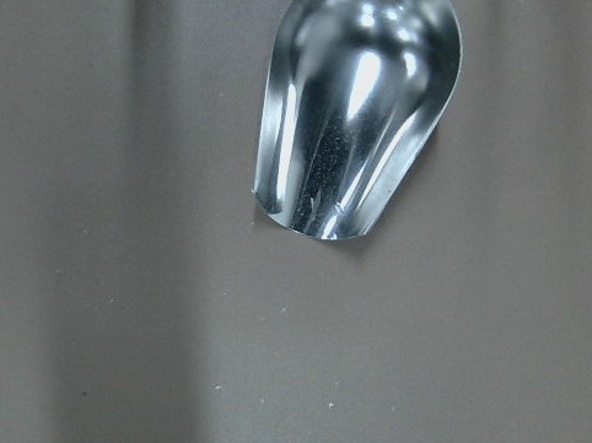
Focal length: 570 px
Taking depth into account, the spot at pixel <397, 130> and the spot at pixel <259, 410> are 18 cm apart.
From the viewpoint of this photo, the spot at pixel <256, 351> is 33 cm away.
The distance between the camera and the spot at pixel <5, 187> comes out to 32 cm.
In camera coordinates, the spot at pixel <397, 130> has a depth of 31 cm.
